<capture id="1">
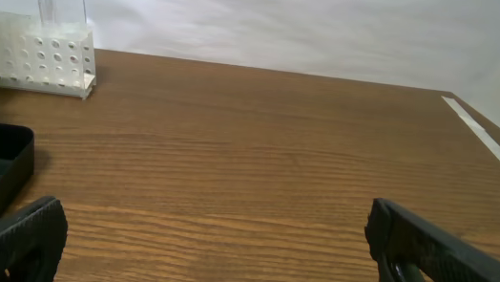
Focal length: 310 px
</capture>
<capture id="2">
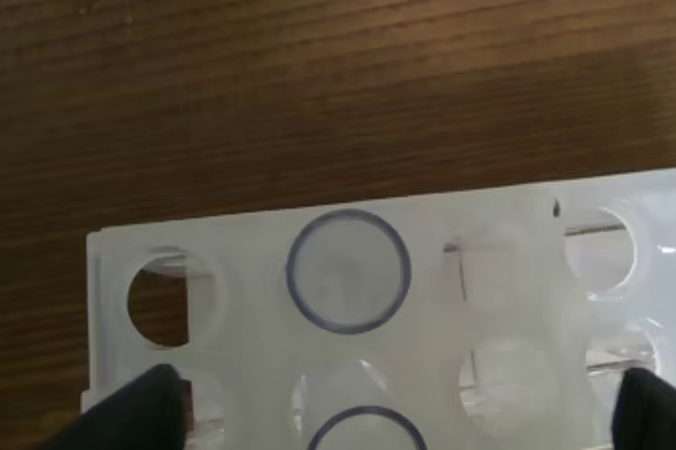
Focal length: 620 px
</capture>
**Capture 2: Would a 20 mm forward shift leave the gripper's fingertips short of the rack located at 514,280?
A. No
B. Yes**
B

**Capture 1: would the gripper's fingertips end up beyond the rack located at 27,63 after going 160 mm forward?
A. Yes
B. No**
B

